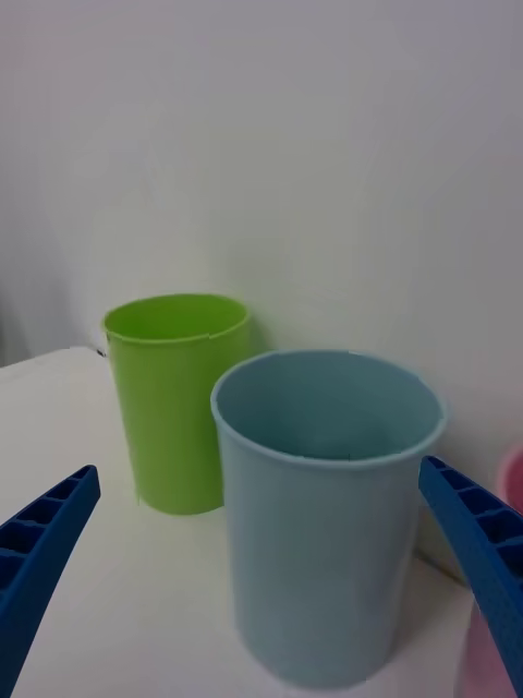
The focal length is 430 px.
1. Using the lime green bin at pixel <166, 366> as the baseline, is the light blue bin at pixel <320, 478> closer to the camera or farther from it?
closer
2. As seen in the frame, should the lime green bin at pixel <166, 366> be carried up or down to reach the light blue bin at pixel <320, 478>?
down
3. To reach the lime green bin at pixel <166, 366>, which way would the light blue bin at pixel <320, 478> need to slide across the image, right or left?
left
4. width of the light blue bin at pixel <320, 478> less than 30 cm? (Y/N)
Y
